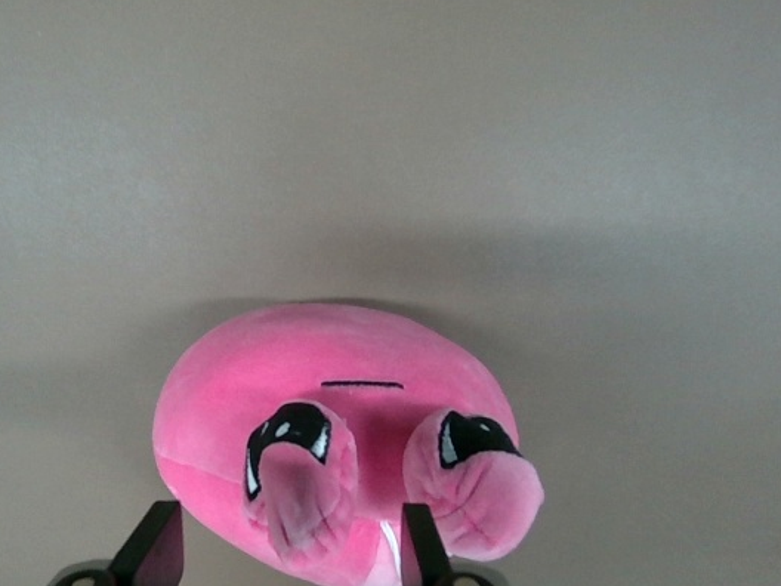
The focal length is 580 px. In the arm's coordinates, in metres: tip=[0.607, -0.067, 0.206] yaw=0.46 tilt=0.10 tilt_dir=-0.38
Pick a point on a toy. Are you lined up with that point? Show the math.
Toy: pixel (321, 418)
Where the gripper would land: (289, 509)
Gap right in the image ≈ 0.013 m
Gap up in the image ≈ 0.024 m
Image right, in the arm's axes = (cos(yaw), sin(yaw)) = (cos(0.46), sin(0.46)) = (0.896, 0.444)
Image up, in the arm's axes = (-sin(yaw), cos(yaw)) = (-0.444, 0.896)
Move = gap right · image right + gap up · image up = 0.013 · (0.896, 0.444) + 0.024 · (-0.444, 0.896) = (0.001, 0.027) m
New position = tip + move = (0.607, -0.067) + (0.001, 0.027) = (0.608, -0.040) m
Length of the move = √(0.001² + 0.027²) = 0.027 m
Lined up (within 0.02 m)? 0.027 ≥ 0.02, so no
